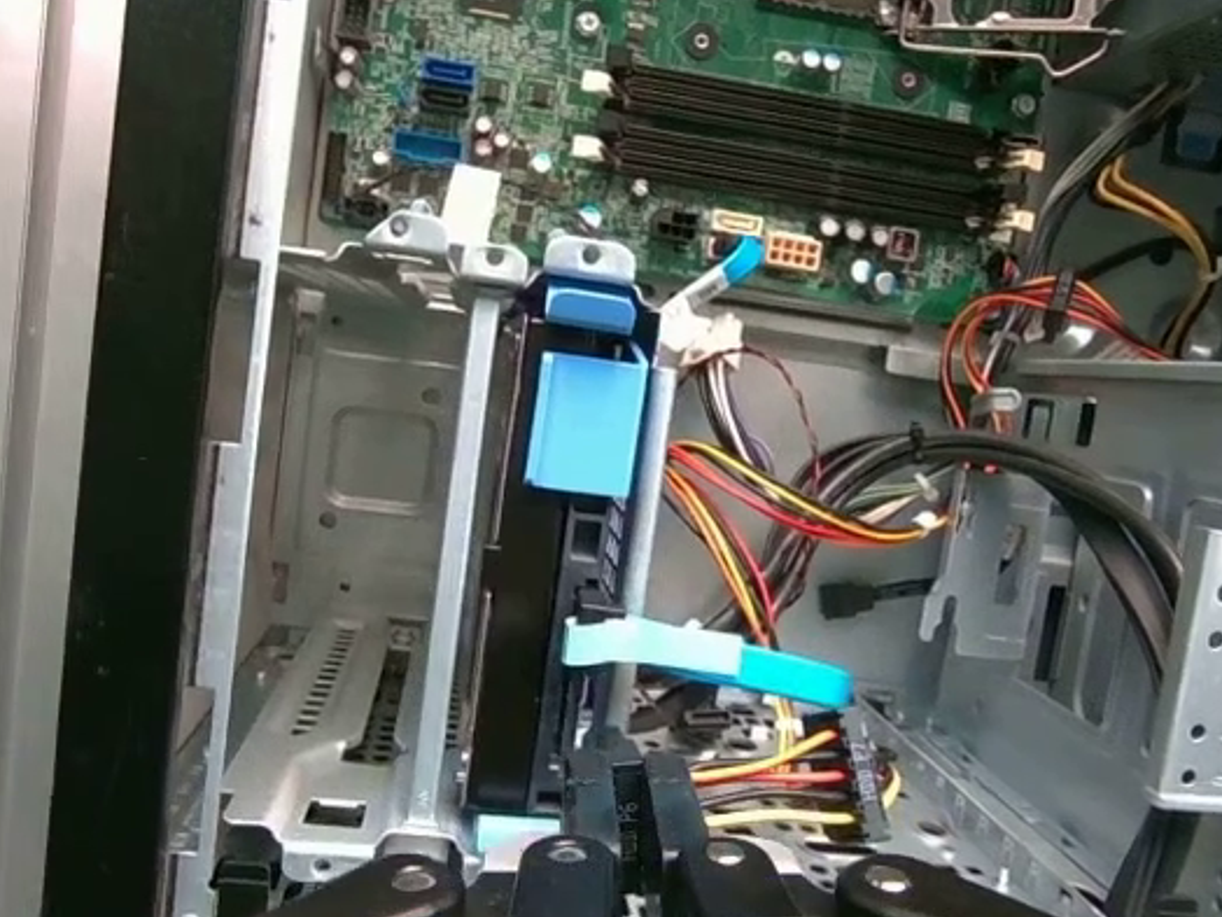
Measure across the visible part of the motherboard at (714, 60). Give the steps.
Actual span ≈ 24.4 cm
Edges: (337, 16), (1041, 99)
Span in pixels = √((1041 - 337)² + (99 - 16)²) = 709 px
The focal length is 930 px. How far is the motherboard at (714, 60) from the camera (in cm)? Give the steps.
Distance from the camera = focal length · actual span / span in pixels = 930 · 24.4 / 709 = 32.0 cm
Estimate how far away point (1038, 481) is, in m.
0.28
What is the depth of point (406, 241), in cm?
17.0
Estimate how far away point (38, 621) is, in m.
0.32
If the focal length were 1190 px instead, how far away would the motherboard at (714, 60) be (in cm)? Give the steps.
Distance from the camera = focal length · actual span / span in pixels = 1190 · 24.4 / 709 = 41.0 cm
